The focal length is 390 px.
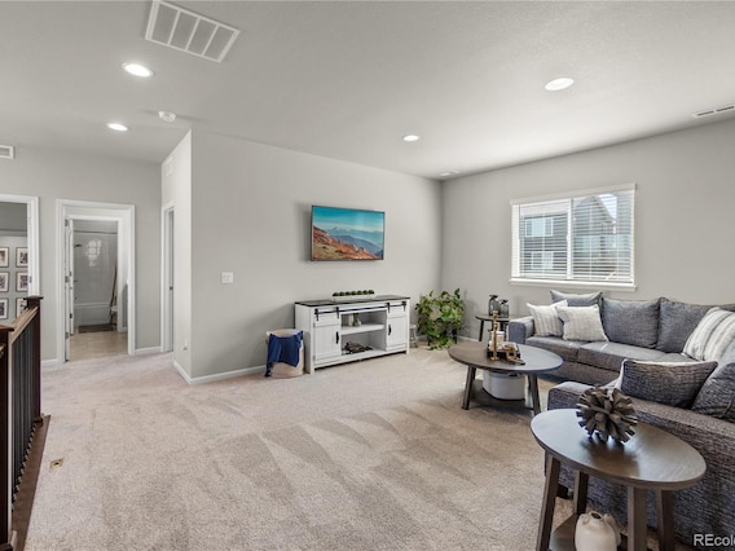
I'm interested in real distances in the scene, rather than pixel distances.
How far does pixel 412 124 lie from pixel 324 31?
174cm

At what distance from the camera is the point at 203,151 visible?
4115mm

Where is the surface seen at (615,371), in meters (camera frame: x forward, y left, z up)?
(3.72, -2.34, -0.91)

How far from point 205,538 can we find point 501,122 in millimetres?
3962

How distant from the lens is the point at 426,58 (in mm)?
2631

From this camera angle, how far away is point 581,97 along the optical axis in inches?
128

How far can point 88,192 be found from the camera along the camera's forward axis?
4929mm

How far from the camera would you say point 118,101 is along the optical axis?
330 centimetres

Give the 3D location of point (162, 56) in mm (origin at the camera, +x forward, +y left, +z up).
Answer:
(2586, 1366, 1459)

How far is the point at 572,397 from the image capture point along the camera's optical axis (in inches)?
85.1

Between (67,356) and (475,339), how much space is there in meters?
5.60

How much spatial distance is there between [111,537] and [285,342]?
255 cm

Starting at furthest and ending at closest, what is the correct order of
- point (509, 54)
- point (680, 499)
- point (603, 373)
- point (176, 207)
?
point (176, 207) → point (603, 373) → point (509, 54) → point (680, 499)

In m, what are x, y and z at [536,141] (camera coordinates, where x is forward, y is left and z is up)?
(4.42, -1.90, 1.51)

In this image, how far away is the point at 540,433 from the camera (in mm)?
1699

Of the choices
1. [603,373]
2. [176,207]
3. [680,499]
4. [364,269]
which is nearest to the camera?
[680,499]

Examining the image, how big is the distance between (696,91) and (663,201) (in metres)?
1.36

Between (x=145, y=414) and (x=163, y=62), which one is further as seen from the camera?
(x=145, y=414)

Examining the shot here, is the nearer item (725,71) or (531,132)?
(725,71)

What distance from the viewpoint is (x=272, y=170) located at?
4.64 metres

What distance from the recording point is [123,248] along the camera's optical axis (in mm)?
6866

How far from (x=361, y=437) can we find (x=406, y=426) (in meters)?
0.41
